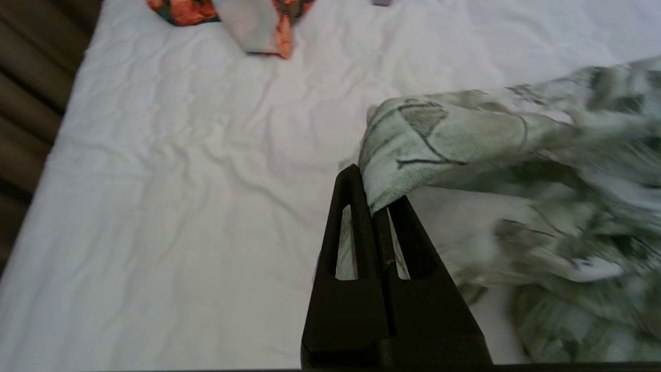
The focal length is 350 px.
point (44, 357) depth estimate (mm) ... 385
viewer distance to point (225, 121) (mm) ... 511
point (151, 130) depth value (mm) ... 540
depth at point (625, 319) (mm) ... 220
nearer item, point (614, 42) vs point (40, 27) ... point (614, 42)
point (305, 199) distance to camera (mm) ... 413
